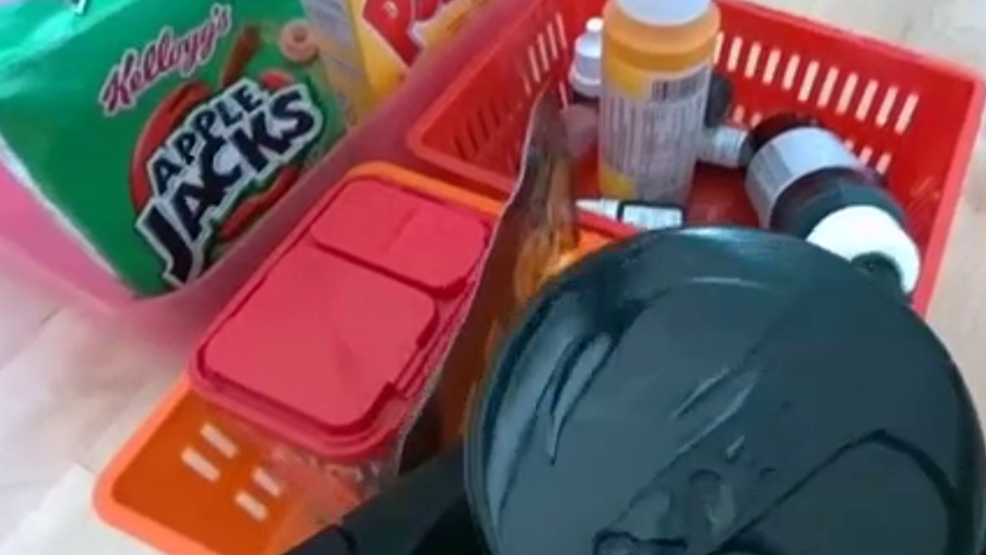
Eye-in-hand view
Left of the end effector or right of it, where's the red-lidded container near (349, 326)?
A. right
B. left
B.
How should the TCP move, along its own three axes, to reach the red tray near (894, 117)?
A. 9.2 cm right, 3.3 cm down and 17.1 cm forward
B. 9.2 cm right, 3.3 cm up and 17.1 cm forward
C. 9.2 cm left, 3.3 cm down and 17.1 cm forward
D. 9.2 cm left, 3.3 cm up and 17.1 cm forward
B.
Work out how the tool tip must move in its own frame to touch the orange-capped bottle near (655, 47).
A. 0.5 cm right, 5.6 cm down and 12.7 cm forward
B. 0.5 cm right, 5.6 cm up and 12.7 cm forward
B.
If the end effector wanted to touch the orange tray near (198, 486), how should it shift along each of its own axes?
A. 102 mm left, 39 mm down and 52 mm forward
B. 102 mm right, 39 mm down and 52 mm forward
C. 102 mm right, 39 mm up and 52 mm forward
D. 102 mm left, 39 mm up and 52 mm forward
A.
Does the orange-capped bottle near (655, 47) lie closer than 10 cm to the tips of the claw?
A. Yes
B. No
B.
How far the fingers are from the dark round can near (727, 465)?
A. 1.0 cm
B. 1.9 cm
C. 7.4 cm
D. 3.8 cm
D.
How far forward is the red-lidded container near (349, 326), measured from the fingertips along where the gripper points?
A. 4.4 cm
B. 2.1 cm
A.
